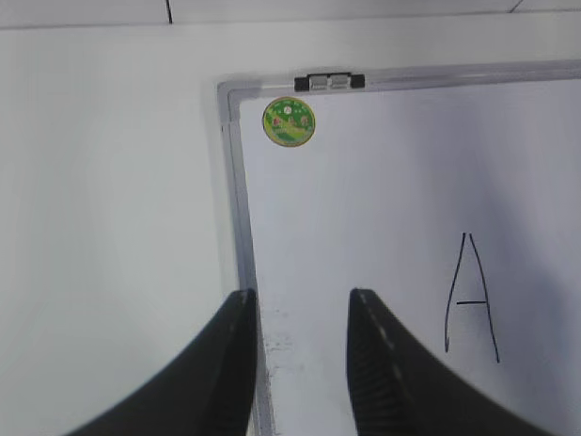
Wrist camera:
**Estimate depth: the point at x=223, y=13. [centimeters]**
Depth: 48.0 centimeters.

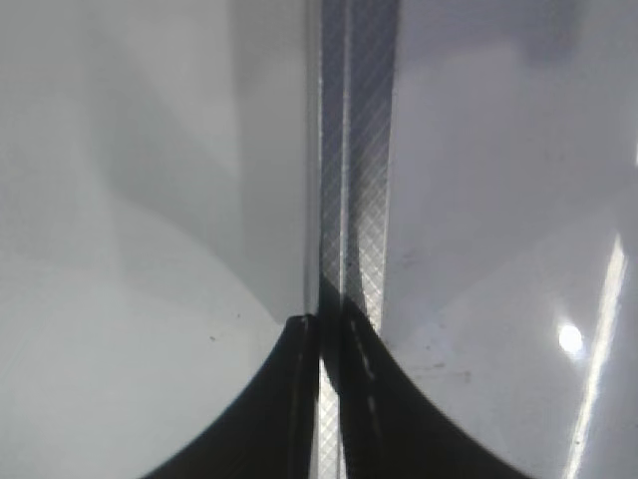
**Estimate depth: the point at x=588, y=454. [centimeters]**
Depth: 15.4 centimeters.

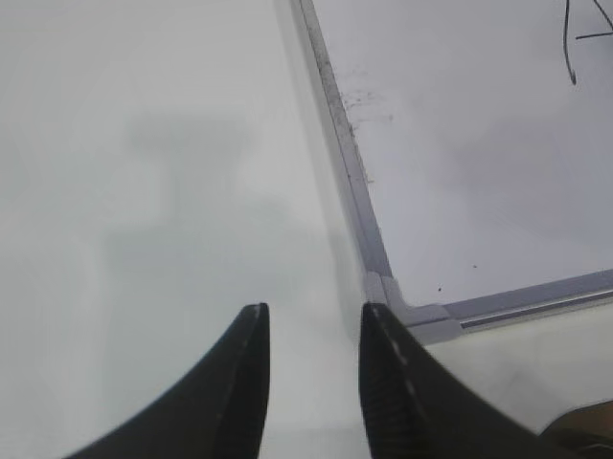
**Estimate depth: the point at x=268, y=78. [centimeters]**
Depth: 38.4 centimeters.

